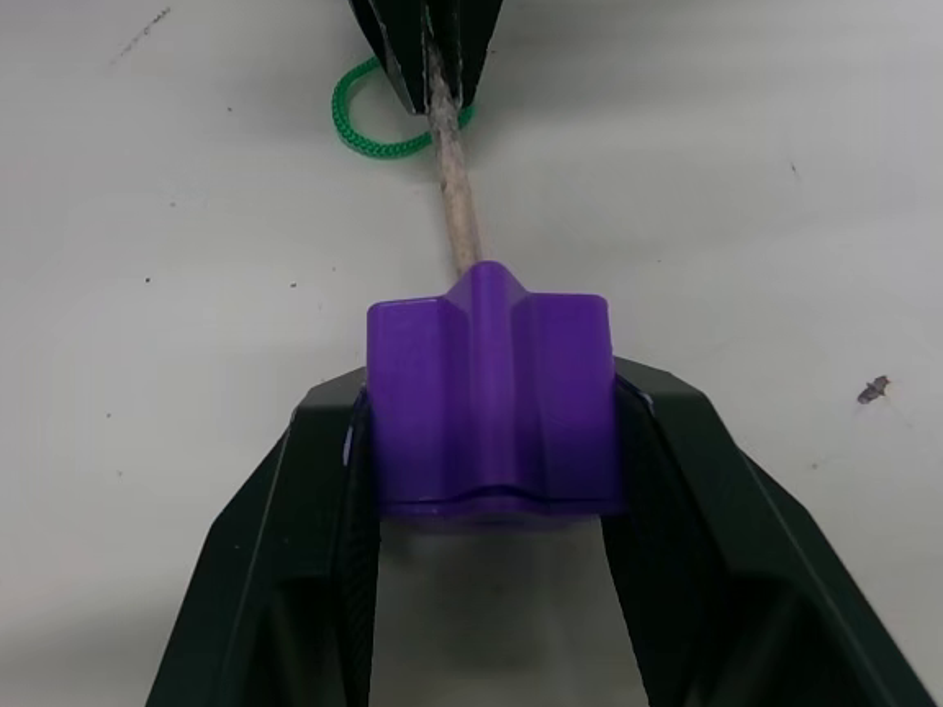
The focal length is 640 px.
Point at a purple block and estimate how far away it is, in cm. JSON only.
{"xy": [490, 372], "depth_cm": 7.4}
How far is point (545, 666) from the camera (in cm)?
8.5
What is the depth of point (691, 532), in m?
0.062
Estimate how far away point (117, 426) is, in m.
0.096
